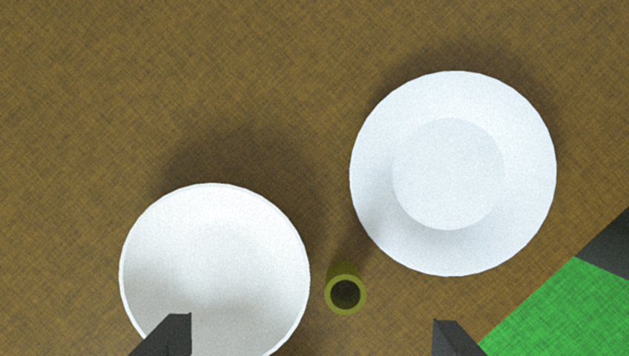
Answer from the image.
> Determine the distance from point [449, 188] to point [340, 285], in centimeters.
12
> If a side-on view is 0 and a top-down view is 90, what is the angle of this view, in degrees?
85
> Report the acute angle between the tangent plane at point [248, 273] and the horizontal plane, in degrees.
0
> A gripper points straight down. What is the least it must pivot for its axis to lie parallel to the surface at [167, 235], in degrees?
56
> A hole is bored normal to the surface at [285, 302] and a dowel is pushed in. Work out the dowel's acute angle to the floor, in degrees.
49
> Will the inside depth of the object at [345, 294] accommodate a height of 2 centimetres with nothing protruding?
Yes.
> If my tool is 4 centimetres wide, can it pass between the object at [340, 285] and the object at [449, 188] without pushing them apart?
No.
